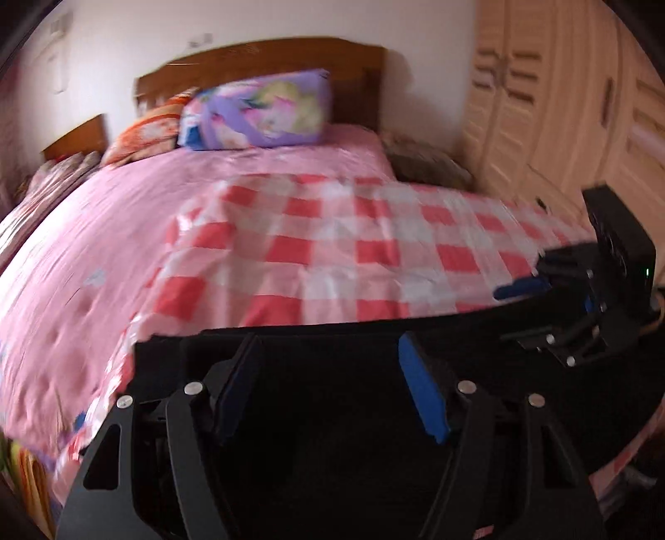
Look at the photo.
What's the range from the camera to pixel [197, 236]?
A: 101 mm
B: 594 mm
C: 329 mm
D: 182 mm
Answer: C
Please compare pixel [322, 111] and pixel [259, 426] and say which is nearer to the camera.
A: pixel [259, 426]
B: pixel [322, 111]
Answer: A
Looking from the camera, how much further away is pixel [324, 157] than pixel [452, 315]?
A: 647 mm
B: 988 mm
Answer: A
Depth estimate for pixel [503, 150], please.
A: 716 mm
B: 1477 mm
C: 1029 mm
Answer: C
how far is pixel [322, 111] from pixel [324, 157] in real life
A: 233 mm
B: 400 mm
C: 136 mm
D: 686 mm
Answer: A
